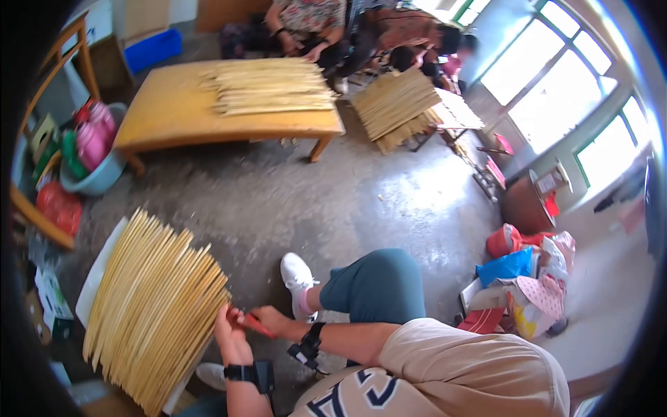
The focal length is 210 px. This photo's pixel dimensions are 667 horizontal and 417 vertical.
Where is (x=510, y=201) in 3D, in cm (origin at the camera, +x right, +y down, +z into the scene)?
(168.6, -4.1, 154.0)

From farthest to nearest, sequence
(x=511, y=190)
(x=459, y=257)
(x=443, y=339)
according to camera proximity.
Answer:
(x=511, y=190) > (x=459, y=257) > (x=443, y=339)

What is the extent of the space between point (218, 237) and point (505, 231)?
1.64m

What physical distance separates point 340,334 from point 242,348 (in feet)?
0.66

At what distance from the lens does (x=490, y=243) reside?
1.27 m

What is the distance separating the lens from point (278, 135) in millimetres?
738

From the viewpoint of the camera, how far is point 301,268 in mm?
724

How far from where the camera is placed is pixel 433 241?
1061 mm

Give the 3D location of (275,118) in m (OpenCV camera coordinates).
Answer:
(-0.215, -0.313, 0.703)

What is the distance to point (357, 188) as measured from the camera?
1024mm

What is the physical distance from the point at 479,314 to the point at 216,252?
116.7 cm

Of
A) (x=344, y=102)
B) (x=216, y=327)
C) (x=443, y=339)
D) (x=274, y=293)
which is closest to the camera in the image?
(x=443, y=339)

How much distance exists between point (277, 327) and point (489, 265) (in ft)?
3.97

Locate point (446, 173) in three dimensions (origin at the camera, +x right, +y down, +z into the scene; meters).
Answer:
(0.835, -0.243, 1.428)

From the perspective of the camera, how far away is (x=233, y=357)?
29.9 centimetres

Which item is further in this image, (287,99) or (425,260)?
(425,260)

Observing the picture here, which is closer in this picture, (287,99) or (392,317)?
(392,317)

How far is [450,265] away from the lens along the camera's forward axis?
3.414 ft

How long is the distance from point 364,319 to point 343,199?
2.132 ft

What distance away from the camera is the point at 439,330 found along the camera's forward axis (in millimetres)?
250

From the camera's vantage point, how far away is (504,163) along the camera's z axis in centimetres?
188.6

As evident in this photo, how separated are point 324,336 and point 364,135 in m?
1.11

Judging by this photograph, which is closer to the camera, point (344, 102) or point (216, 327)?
point (216, 327)
